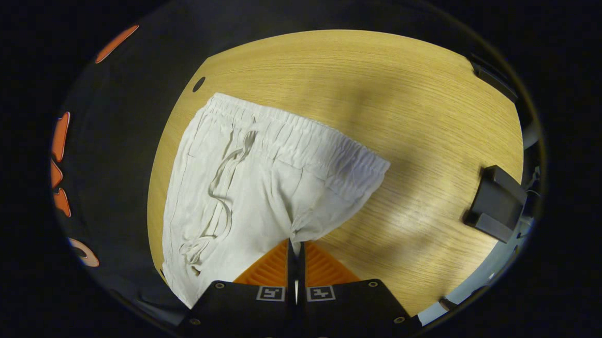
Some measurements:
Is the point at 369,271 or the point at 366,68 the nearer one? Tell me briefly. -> Looks like the point at 369,271.
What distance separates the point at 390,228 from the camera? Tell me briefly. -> 11.2cm.
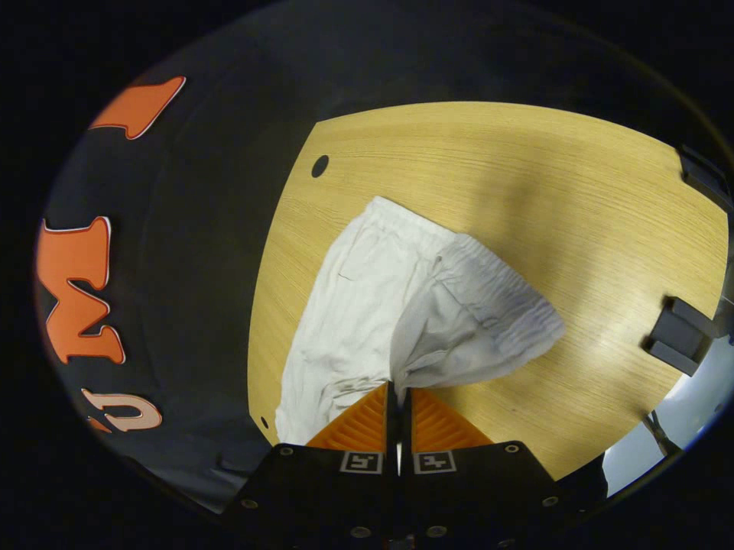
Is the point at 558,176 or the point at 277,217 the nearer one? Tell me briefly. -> Looks like the point at 558,176.
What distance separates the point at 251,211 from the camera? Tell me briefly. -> 50.9cm.
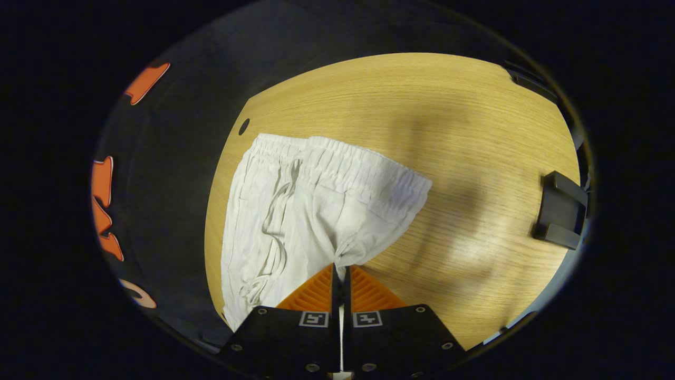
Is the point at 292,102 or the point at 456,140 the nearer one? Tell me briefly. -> Looks like the point at 456,140.
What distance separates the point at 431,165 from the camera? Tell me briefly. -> 12.2cm.
